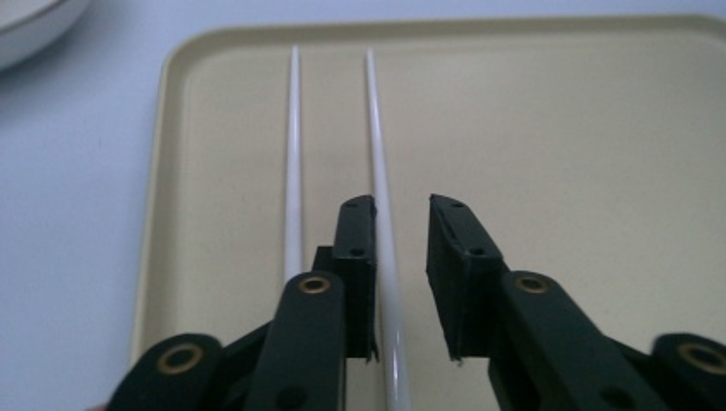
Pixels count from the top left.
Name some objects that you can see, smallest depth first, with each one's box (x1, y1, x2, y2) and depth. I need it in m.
white chopstick: [366, 50, 411, 411], 0.120 m
white chopstick: [284, 46, 303, 283], 0.142 m
beige tray: [134, 17, 726, 411], 0.185 m

